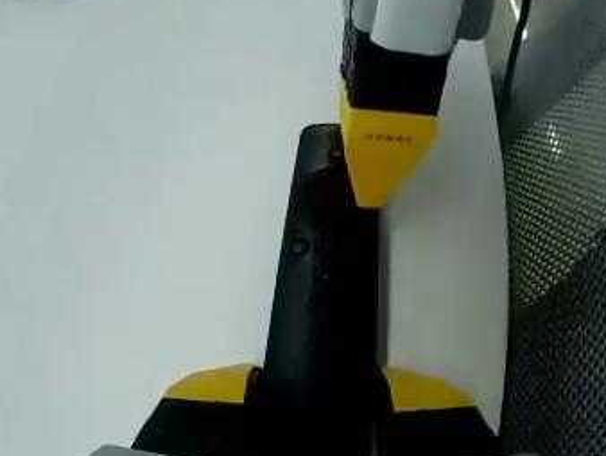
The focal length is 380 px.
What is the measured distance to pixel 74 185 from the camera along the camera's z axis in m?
0.18

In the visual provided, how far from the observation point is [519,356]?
0.13 meters

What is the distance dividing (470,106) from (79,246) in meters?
0.23

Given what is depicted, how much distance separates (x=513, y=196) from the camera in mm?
168

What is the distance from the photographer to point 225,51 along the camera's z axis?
0.24 metres

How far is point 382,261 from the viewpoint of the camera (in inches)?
5.99

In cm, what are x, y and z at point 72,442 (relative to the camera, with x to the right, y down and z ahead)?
(-9.3, 9.0, 11.5)

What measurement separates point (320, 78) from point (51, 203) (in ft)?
0.57

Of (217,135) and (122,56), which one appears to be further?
(122,56)

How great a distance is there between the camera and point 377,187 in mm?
130

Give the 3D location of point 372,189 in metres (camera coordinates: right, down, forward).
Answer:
(0.024, -0.013, 0.131)

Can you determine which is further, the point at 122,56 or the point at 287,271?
the point at 122,56

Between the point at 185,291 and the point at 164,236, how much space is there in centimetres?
3.0

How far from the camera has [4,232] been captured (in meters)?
0.17

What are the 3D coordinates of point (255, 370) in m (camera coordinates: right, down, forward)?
(-0.015, 0.043, 0.109)

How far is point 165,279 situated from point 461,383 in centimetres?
12.4

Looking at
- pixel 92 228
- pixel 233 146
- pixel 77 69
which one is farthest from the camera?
pixel 77 69

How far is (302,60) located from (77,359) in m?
0.21

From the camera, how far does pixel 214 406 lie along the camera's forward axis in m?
0.09

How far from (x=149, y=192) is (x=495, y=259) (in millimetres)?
164

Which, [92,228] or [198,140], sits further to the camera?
[198,140]

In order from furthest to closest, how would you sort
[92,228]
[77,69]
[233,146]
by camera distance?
[77,69]
[233,146]
[92,228]

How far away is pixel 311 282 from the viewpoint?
13.2 centimetres
